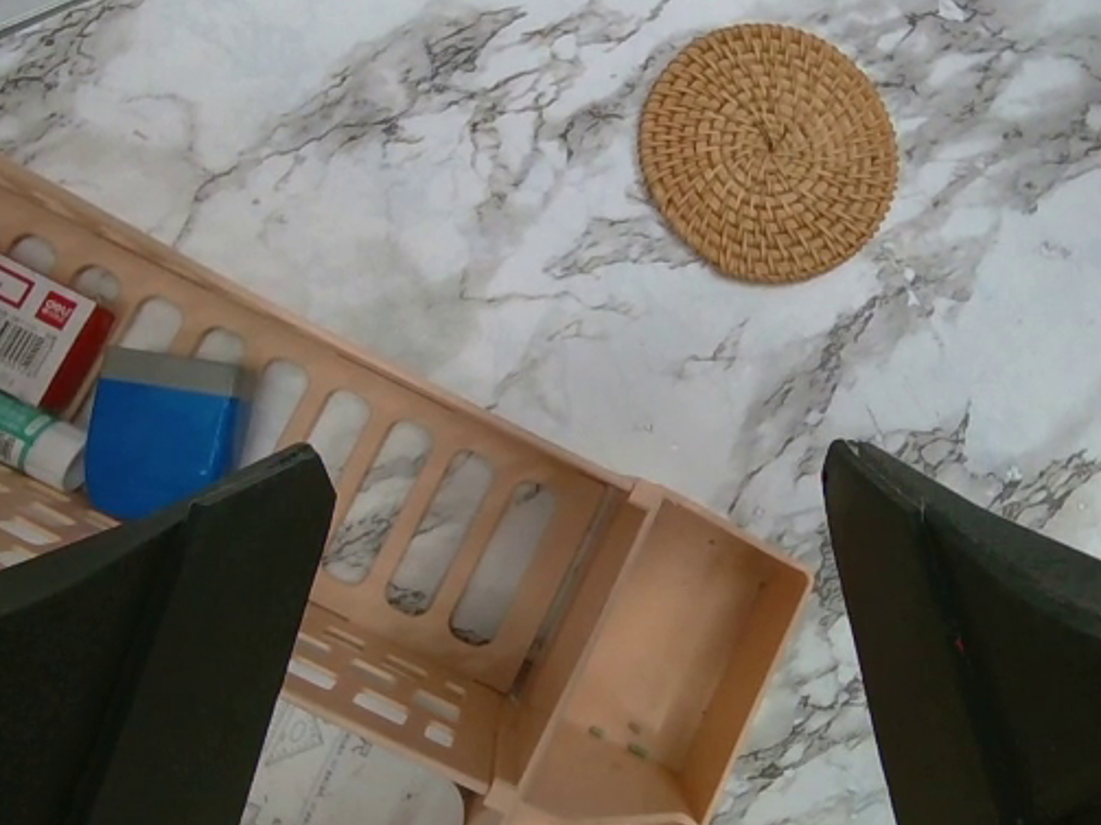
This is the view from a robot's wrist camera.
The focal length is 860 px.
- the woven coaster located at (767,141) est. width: 4 in
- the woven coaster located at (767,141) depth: 13 in
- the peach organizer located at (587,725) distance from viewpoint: 11 in
